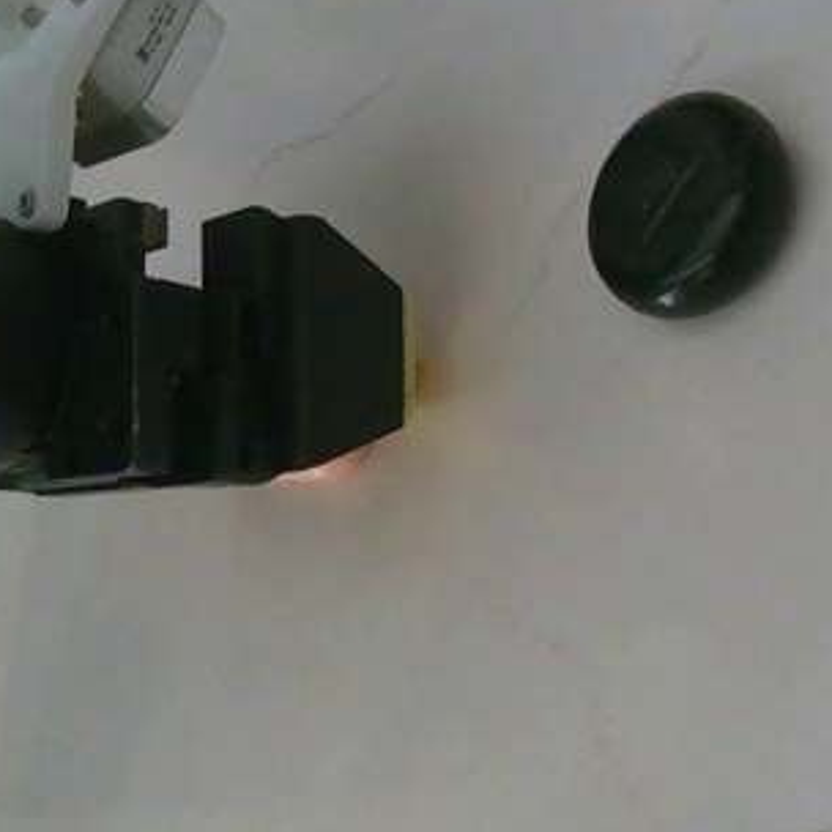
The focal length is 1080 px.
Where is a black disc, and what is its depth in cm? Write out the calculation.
Pixel: (691, 203)
Edges: (617, 294), (762, 113)
Size in pixels = sqrt((762 - 617)**2 + (294 - 113)**2) = 232 px
Physical size ~ 4.8 cm
Depth = focal length * physical size / size in pixels = 1080 * 4.8 / 232 = 22.3 cm
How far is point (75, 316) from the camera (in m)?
0.23
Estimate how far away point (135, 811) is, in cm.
38.1
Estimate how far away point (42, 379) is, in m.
0.23
